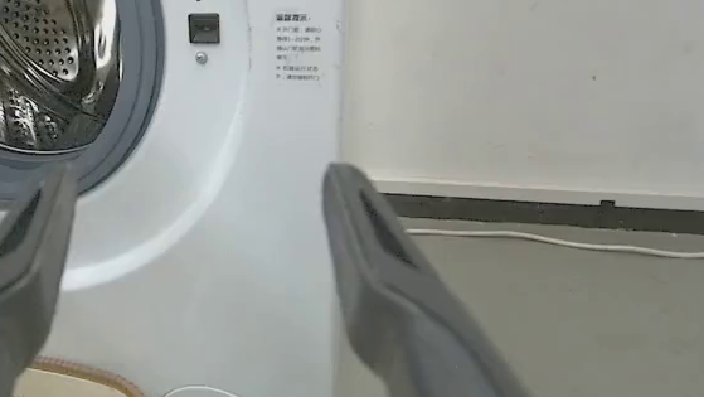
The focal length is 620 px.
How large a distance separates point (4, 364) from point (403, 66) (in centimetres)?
94.3

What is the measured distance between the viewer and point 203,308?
1.743ft

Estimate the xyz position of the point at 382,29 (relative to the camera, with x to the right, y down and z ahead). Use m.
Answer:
(0.044, -0.253, 0.955)

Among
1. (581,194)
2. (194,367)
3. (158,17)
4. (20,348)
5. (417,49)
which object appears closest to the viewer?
(20,348)

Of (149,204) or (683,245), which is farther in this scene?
(683,245)

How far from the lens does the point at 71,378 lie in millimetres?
571

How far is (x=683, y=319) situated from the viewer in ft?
3.112

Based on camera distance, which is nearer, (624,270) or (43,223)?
(43,223)

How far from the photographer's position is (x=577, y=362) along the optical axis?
86.9 centimetres

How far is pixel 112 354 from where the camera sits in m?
0.569

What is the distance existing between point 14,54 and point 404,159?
2.066 feet

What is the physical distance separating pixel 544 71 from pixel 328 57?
2.119ft

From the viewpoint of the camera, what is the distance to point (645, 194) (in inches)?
42.37

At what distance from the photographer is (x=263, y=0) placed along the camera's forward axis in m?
0.394

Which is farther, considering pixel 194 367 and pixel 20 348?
pixel 194 367

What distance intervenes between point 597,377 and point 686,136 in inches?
15.78

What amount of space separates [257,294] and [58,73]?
19.85 inches

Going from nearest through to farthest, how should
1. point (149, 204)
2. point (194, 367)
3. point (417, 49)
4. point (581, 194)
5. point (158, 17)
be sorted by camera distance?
point (158, 17) < point (149, 204) < point (194, 367) < point (417, 49) < point (581, 194)

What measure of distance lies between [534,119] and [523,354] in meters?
0.355

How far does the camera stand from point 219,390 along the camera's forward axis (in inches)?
22.93

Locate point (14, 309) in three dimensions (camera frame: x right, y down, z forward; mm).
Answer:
(-46, 16, 79)

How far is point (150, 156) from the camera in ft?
1.571

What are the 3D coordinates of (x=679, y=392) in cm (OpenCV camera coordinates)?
(36.2, 21.8, 83.8)
